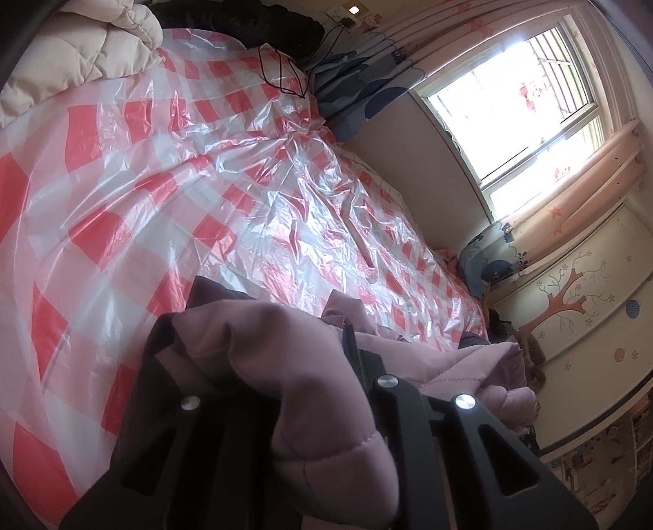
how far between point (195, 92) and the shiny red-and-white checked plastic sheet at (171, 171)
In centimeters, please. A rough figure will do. Just about 22 cm.
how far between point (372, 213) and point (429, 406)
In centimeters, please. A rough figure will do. Just about 74 cm.
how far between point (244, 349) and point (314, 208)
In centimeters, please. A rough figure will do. Just about 52 cm.
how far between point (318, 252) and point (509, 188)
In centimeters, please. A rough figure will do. Just about 127 cm.
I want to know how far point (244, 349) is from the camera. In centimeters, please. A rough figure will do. Point (244, 349) sits about 8 cm away.
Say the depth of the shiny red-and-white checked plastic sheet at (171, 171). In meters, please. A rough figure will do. I'd estimate 0.27 m.
